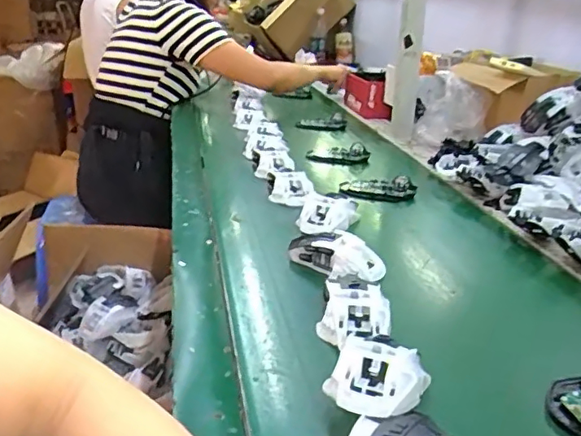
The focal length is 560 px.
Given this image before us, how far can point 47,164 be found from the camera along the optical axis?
224.7 centimetres

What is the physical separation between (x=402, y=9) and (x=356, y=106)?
36.6 centimetres

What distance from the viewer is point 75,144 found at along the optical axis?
2.520m

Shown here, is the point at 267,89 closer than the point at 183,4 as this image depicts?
No

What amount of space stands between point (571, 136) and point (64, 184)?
1976 millimetres

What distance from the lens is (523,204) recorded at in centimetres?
74.7

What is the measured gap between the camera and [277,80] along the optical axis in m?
1.470

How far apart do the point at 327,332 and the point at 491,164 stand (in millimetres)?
486

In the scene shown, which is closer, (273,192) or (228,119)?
(273,192)

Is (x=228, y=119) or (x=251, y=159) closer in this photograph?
(x=251, y=159)

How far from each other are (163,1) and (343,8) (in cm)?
92.7

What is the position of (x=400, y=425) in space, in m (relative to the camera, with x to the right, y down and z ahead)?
(0.073, 0.137, 0.368)

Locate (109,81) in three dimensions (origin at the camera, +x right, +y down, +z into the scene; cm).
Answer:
(-45.8, -34.5, 141.6)

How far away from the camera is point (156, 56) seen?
1380mm

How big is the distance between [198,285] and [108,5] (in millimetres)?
1502

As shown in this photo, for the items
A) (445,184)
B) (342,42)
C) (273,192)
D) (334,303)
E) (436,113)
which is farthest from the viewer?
(342,42)

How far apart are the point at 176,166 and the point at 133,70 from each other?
0.525 metres

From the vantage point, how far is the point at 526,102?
1011 millimetres

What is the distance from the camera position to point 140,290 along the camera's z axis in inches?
43.86

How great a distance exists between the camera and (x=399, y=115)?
1.263m

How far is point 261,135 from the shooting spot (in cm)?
105.9

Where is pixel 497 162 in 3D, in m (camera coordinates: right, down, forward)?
(0.316, -0.085, 0.853)

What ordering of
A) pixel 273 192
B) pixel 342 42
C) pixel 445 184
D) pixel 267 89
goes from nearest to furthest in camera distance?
1. pixel 273 192
2. pixel 445 184
3. pixel 267 89
4. pixel 342 42
